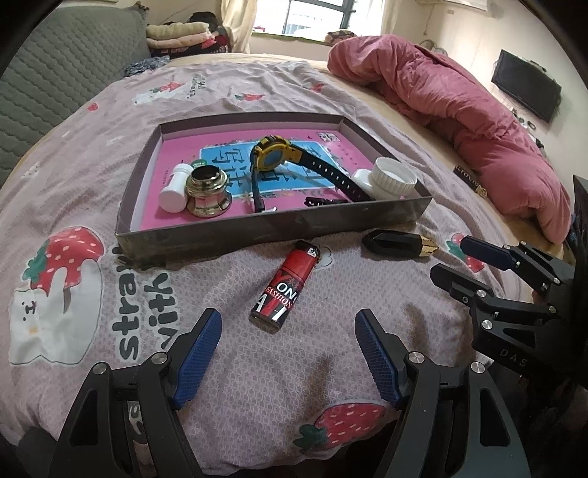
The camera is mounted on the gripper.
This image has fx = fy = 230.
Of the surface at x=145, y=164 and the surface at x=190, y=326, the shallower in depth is the surface at x=190, y=326.
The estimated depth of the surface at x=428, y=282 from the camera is 7.6 inches.
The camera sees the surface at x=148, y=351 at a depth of 4.7 inches.
